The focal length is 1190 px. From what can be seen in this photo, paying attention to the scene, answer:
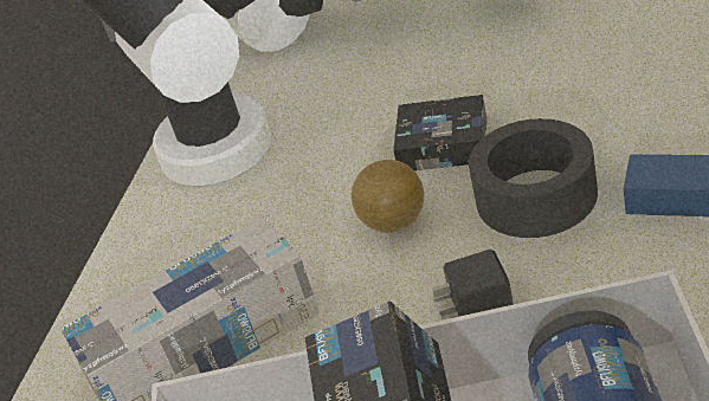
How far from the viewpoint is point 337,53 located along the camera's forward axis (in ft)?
4.422

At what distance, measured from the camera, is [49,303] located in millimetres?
2424

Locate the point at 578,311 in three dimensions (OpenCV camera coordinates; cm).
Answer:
(16.1, 8.0, 85.7)

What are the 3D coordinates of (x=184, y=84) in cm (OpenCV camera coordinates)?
(-16.4, -11.1, 113.5)

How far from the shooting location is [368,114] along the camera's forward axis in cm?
124.5

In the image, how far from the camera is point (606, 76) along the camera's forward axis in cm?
120.5

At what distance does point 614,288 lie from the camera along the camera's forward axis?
0.881 m

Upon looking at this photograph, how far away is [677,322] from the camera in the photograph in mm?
884

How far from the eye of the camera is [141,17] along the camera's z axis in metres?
1.096

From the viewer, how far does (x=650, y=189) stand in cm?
101.9

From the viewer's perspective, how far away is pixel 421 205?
1073 millimetres

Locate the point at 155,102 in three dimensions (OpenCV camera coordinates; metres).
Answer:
(-0.492, -0.243, 2.923)
